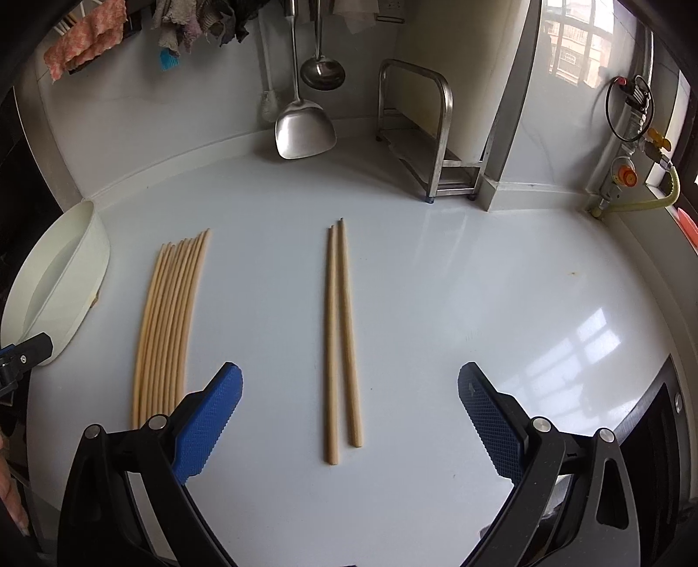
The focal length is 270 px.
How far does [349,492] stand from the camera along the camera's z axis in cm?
15.2

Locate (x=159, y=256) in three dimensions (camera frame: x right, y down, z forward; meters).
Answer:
(-0.243, -0.052, 0.276)

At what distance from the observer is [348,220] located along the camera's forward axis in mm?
306

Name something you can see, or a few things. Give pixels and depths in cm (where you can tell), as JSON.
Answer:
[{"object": "steel rack", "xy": [429, 139]}, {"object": "metal spatula", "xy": [302, 131], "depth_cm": 35.2}]

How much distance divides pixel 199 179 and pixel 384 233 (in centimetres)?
34.9

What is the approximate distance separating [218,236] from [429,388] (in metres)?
0.288

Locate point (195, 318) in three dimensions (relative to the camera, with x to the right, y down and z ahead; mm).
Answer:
(-152, 21, 232)

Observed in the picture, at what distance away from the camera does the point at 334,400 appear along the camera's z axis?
191 mm

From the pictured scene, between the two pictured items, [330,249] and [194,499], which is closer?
[194,499]

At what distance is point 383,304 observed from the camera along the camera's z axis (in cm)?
24.0

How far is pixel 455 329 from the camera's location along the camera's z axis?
22.4 cm

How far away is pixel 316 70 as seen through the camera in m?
0.292

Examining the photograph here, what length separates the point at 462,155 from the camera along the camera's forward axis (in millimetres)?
266

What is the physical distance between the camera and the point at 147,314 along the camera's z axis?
0.230m

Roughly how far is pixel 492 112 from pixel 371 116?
28.1 cm

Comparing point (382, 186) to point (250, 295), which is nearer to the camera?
point (250, 295)

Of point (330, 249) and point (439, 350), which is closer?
point (439, 350)

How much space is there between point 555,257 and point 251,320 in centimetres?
36.9
